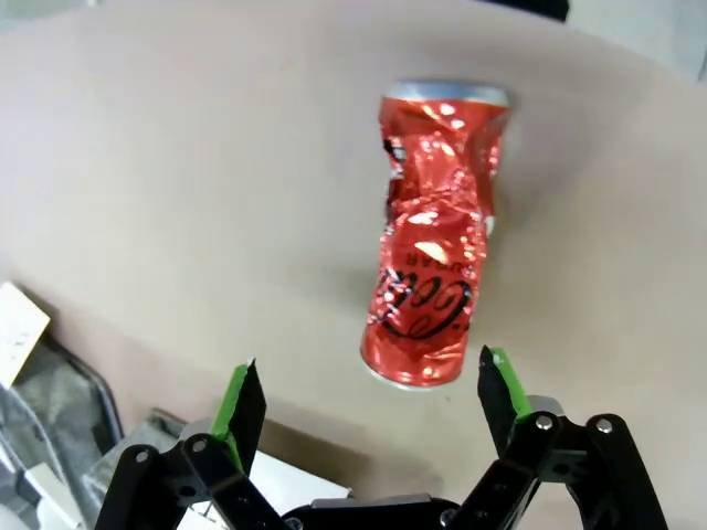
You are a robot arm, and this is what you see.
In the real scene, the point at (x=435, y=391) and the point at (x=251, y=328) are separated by 4.8 inches, point to point.
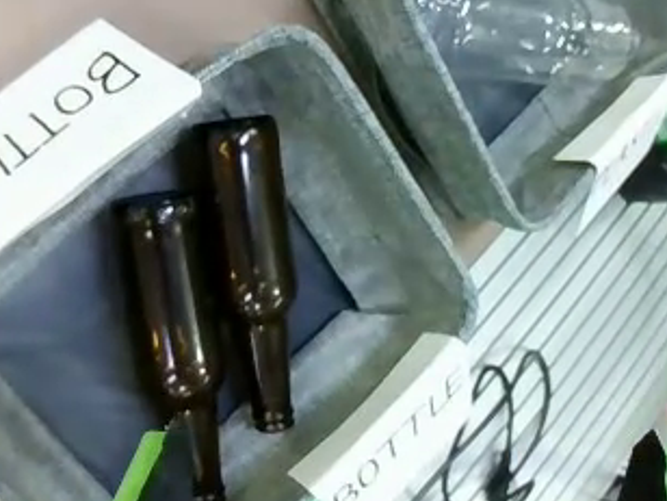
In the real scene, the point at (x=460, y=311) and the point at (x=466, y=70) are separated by 7.2 inches, point to point.
